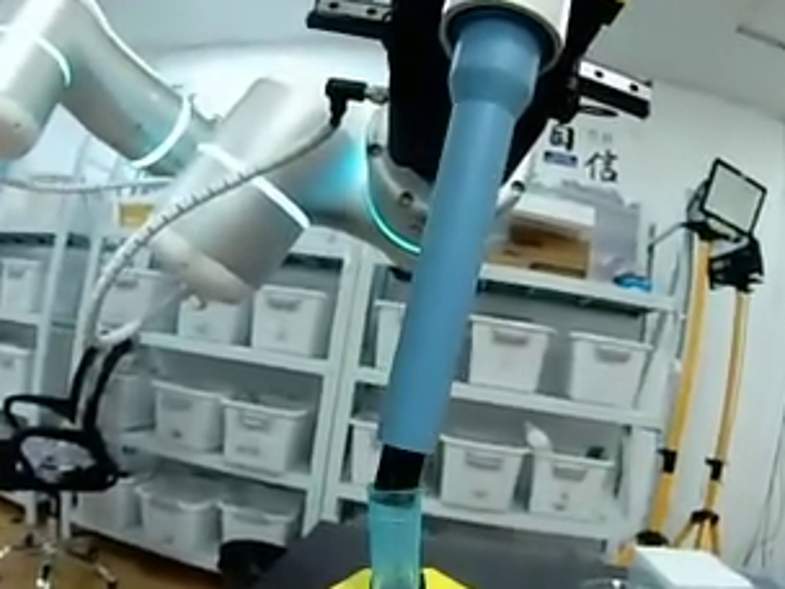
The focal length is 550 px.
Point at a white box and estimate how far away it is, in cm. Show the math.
Position in the image: (507, 347)
Opposite edges: (503, 385), (512, 321)
Apparent size = sqrt((512 - 503)^2 + (385 - 321)^2) = 65 px
Real size ≈ 22.0 cm
Depth = focal length * real size / apparent size = 550 * 22.0 / 65 = 186.2 cm
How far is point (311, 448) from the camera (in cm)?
201.9
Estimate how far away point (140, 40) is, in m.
2.527
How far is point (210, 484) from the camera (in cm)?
217.7
